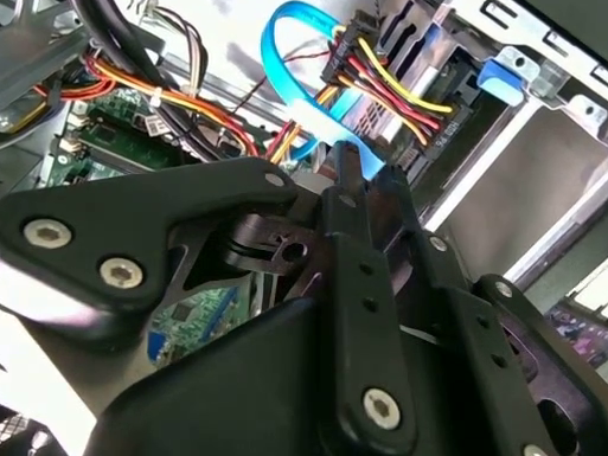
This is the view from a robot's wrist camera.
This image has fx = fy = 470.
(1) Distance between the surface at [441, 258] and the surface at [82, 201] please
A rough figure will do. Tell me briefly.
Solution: Somewhere around 83mm.
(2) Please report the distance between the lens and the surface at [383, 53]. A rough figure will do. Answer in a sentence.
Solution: The depth is 223mm.
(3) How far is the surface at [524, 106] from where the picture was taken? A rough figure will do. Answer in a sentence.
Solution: I'd estimate 171mm.
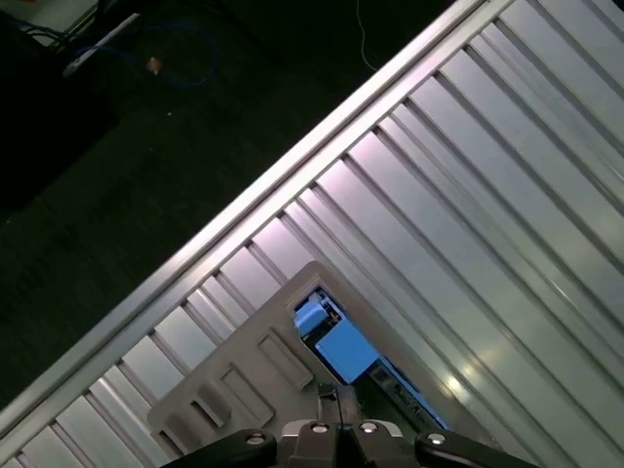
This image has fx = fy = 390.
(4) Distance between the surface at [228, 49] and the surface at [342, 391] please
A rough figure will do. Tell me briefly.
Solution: Somewhere around 1270mm.
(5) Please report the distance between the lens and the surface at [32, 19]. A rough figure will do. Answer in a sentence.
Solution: The depth is 1075mm.
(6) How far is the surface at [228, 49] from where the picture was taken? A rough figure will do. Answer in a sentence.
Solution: I'd estimate 1204mm.
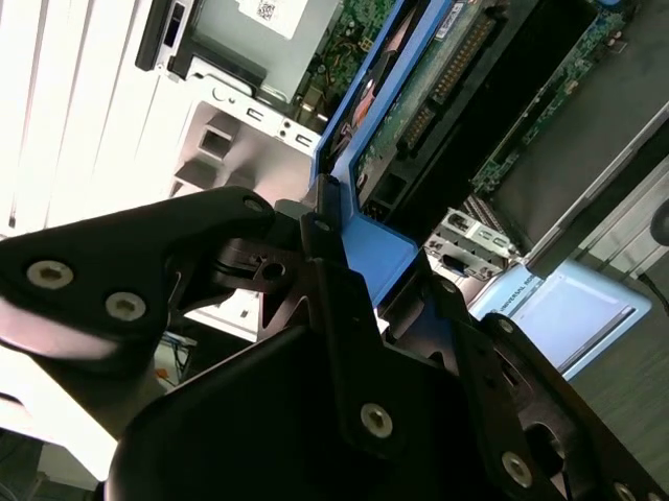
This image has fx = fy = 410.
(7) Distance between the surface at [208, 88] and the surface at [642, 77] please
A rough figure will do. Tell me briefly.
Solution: Somewhere around 349mm.
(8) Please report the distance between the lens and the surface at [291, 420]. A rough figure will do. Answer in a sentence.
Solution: The depth is 67mm.
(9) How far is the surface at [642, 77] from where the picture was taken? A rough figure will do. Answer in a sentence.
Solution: I'd estimate 341mm.
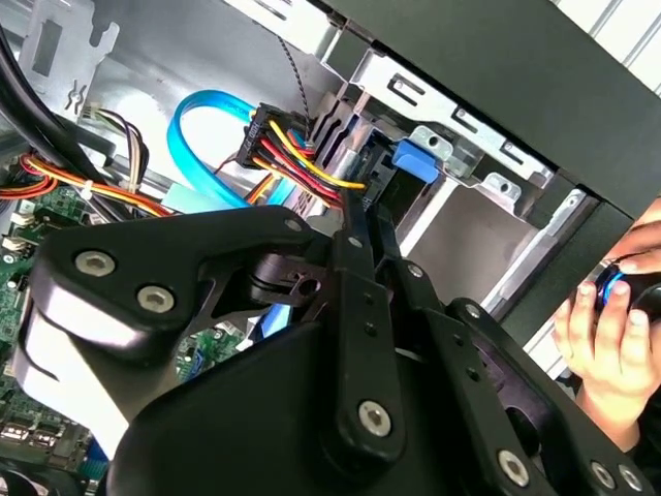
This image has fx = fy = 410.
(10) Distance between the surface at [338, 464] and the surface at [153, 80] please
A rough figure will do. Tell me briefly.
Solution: Somewhere around 274mm.
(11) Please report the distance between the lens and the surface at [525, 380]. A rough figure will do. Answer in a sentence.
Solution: The depth is 97mm.
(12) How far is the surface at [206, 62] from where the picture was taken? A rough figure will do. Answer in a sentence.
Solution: I'd estimate 265mm.
